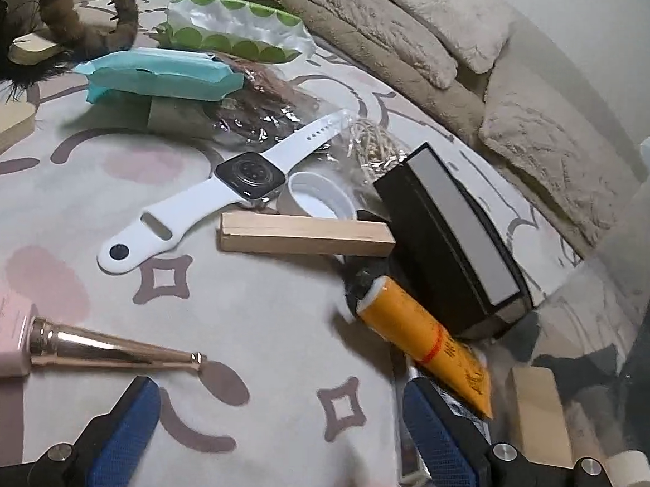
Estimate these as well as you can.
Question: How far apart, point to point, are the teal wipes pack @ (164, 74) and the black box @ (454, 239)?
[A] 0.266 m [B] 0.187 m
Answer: B

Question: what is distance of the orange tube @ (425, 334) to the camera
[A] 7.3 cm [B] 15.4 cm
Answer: B

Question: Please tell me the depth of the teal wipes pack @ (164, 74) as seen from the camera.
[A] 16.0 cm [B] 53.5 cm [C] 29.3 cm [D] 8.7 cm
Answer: A

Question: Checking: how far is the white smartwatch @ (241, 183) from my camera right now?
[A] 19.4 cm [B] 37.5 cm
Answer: A

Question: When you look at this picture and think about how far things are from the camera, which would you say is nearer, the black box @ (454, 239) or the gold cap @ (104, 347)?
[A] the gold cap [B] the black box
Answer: A

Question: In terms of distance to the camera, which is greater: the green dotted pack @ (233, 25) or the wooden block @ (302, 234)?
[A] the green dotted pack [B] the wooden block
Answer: A

